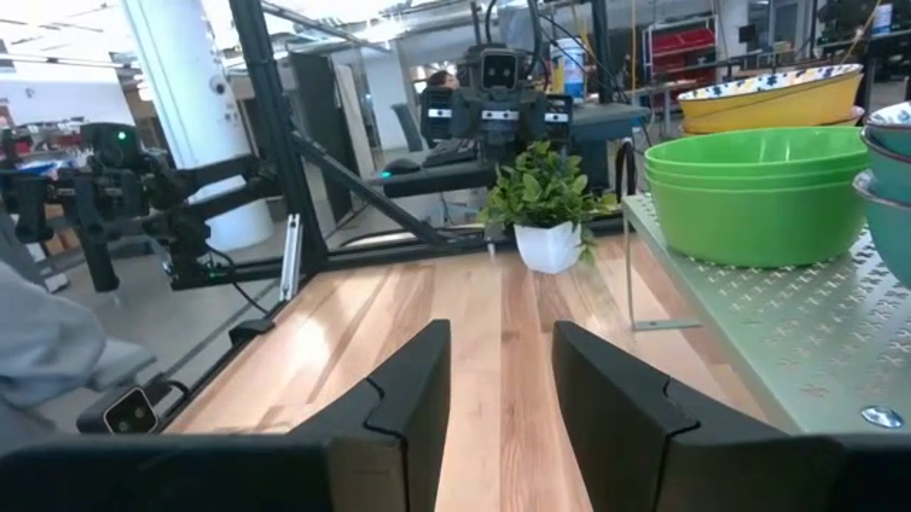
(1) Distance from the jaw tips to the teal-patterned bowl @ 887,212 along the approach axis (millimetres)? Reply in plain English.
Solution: For the fingertips to be even with the teal-patterned bowl @ 887,212, the arm must advance 57 mm.
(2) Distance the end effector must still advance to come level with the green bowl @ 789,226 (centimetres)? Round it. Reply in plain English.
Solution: The along-axis distance from the fingertips to the green bowl @ 789,226 works out to 12 cm.
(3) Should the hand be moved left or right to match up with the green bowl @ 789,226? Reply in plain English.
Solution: With the gripper as reference, the green bowl @ 789,226 sits to the right.
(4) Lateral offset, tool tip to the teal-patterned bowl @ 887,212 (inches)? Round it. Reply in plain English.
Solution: The left/right displacement of the teal-patterned bowl @ 887,212 relative to the tool tip is 5 in to the right.
